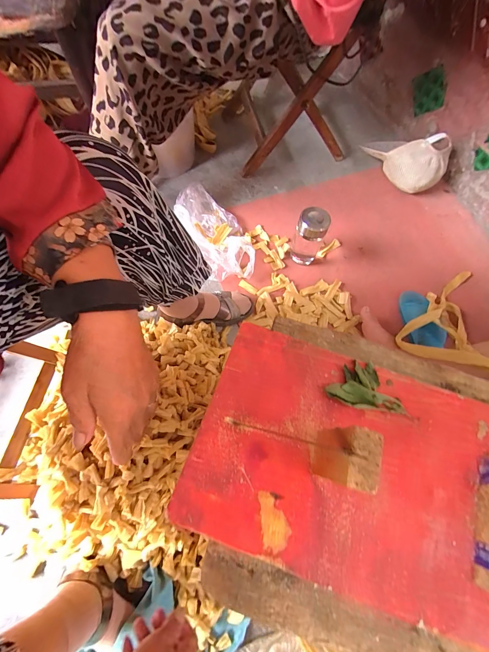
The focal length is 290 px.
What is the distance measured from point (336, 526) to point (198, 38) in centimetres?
69.4

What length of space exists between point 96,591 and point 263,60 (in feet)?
3.211

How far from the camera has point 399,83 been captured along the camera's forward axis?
943mm

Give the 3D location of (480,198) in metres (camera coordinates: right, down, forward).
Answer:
(0.734, -0.396, 0.893)

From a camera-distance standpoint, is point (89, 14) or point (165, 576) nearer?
point (165, 576)

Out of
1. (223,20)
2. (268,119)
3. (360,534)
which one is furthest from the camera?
(268,119)

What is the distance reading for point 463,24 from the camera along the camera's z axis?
69.9 centimetres

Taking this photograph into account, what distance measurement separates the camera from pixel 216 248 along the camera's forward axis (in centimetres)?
77.8

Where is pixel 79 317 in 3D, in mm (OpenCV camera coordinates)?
(-126, -7, 219)

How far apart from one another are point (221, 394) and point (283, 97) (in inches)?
49.74

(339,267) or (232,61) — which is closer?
(232,61)

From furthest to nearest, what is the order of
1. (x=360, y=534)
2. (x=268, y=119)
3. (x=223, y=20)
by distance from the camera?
1. (x=268, y=119)
2. (x=223, y=20)
3. (x=360, y=534)

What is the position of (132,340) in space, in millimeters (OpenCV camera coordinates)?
(-94, 12, 241)

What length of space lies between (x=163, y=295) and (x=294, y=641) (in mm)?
643

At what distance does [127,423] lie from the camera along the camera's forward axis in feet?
0.815

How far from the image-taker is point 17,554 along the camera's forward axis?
54.3cm

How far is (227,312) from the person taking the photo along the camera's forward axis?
702 mm

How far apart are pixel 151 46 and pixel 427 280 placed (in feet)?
2.654

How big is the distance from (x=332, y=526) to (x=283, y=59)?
80.9 cm

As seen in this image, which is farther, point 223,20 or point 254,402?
point 223,20

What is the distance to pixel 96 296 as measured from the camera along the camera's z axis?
222 millimetres

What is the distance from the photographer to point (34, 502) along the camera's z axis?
559 millimetres

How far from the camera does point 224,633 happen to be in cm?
51.5
